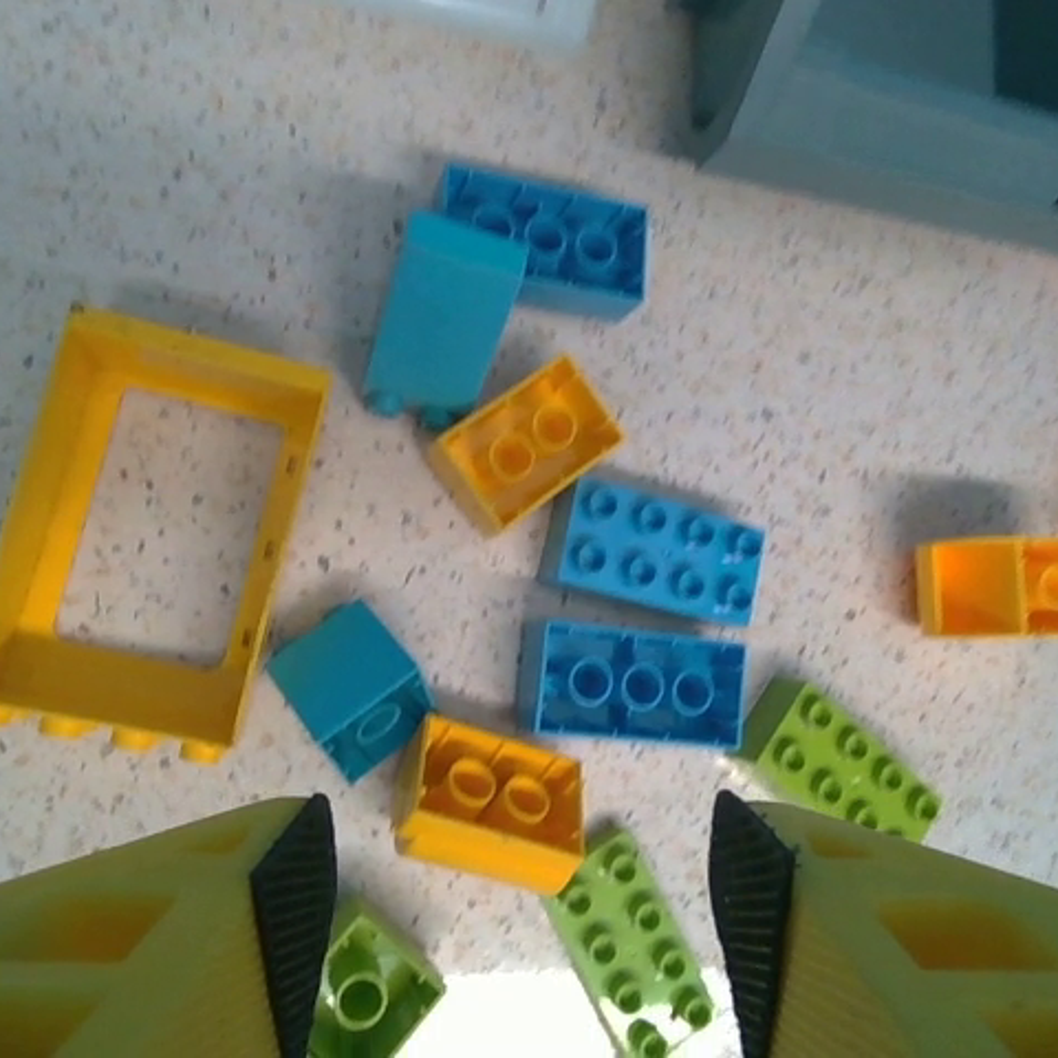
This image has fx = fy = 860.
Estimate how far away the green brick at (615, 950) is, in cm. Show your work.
Real size ≈ 3.3 cm
Edges: (575, 971), (676, 921)
Size in pixels = √((676 - 575)² + (971 - 921)²) = 113 px
Distance from the camera = focal length · real size / size in pixels = 860 · 3.3 / 113 = 25.1 cm
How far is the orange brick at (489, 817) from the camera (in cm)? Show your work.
Real size ≈ 3.7 cm
Edges: (474, 874), (512, 738)
Size in pixels = √((512 - 474)² + (874 - 738)²) = 141 px
Distance from the camera = focal length · real size / size in pixels = 860 · 3.7 / 141 = 22.6 cm
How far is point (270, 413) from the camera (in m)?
0.240
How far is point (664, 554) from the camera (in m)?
0.254
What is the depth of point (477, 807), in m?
0.223
